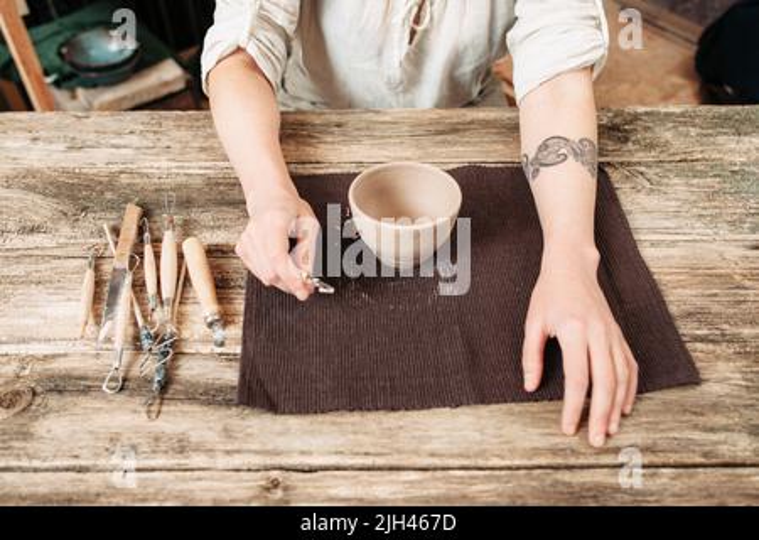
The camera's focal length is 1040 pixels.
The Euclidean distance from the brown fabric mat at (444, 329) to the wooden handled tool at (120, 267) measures 32 cm.
